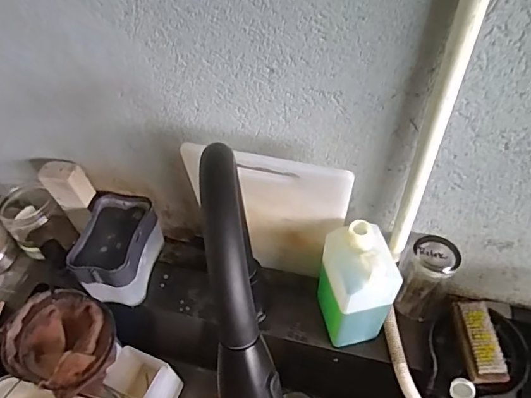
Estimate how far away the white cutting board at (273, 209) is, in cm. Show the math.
Opposite edges: (179, 153), (353, 184)
True span ≈ 23.0 cm
Span in the image = √((353 - 179)² + (184 - 153)²) = 177 px
Focal length ≈ 440 px
Distance from the camera = focal length · true span / span in the image = 440 · 23.0 / 177 = 57.2 cm
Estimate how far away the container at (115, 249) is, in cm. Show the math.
Opposite edges: (137, 196), (101, 301)
True span ≈ 17.0 cm
Span in the image = √((137 - 101)² + (301 - 196)²) = 111 px
Distance from the camera = focal length · true span / span in the image = 440 · 17.0 / 111 = 67.4 cm
